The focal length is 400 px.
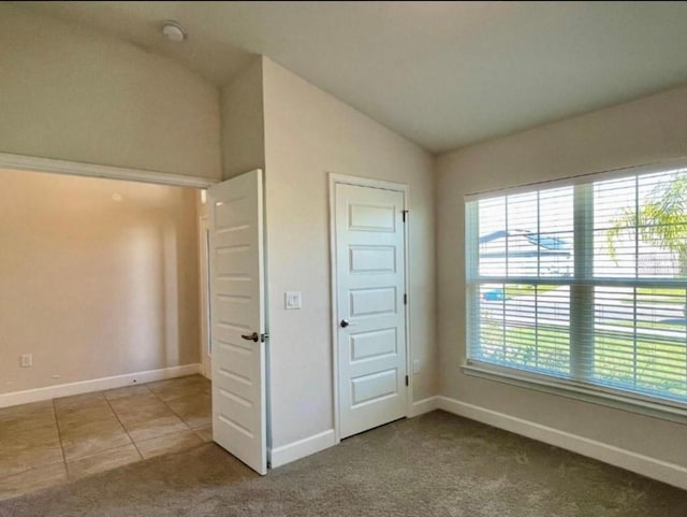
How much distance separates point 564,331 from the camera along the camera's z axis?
116 inches

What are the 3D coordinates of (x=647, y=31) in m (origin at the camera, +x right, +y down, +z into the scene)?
(1.53, -1.14, 1.99)

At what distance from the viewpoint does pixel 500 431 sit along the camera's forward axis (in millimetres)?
3254

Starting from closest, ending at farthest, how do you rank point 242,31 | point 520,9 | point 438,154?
point 520,9 < point 242,31 < point 438,154

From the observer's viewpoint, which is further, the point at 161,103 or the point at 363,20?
the point at 161,103

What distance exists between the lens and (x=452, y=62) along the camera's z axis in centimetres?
246

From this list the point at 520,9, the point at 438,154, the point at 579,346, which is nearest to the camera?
the point at 520,9

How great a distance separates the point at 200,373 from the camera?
524 centimetres

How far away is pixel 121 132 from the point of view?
2781 millimetres

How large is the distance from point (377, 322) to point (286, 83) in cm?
200

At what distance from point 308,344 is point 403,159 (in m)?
1.83

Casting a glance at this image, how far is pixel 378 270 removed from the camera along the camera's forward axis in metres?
3.36

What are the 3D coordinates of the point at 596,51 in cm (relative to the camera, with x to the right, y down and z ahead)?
(138, -113, 216)

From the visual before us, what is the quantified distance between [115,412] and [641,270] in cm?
461

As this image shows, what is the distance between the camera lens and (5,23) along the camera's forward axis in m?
2.44

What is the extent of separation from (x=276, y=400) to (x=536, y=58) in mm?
2707

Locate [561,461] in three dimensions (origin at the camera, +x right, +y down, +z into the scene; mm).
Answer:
(1510, 1402, 2734)

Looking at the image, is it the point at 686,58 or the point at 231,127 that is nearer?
the point at 686,58

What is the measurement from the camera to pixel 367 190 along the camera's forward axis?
330 cm

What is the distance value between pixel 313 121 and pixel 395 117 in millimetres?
710

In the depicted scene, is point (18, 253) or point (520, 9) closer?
point (520, 9)

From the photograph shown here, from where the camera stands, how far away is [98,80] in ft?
8.88

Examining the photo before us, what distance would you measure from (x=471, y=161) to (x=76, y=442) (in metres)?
4.08
